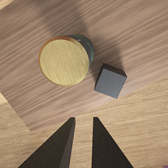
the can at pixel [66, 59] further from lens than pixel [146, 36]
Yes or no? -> No
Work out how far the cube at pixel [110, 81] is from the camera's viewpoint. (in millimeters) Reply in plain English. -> The distance between the lens and the cube at pixel [110, 81] is 262 mm.
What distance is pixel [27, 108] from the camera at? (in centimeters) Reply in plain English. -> The distance between the lens and pixel [27, 108] is 36.2 cm.
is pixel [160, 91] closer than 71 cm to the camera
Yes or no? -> No
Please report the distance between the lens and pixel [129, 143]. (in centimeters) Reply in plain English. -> Pixel [129, 143] has a depth from the camera of 143.0 cm.
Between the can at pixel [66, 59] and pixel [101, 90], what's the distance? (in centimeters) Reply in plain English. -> The straight-line distance between the can at pixel [66, 59] and pixel [101, 90] is 11.2 cm.
